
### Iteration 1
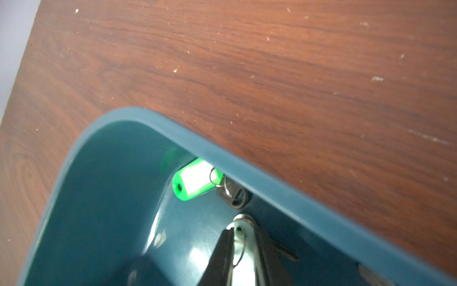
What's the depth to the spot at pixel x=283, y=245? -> 9.6 cm
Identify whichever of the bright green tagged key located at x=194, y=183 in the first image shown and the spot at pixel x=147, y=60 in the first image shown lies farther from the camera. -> the spot at pixel x=147, y=60 in the first image shown
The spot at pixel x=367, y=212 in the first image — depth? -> 8.4 cm

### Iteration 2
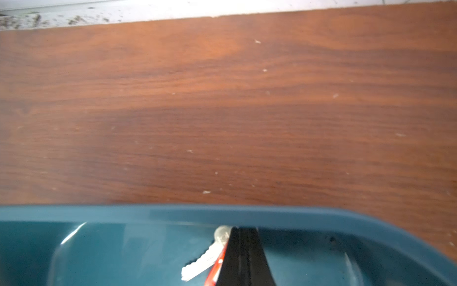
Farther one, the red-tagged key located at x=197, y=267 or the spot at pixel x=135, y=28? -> the spot at pixel x=135, y=28
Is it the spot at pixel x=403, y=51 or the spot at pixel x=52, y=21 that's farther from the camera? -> the spot at pixel x=52, y=21
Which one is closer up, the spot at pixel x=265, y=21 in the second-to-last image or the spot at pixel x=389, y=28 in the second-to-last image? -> the spot at pixel x=389, y=28 in the second-to-last image
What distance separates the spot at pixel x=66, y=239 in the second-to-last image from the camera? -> 9.3 cm
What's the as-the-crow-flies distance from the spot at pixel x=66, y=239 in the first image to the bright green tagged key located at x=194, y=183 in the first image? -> 7.2 cm
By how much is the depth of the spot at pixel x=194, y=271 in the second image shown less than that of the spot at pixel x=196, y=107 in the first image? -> 2.8 cm
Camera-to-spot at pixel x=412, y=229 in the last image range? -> 9.6 cm
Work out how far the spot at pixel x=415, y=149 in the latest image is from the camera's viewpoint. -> 10.2 cm
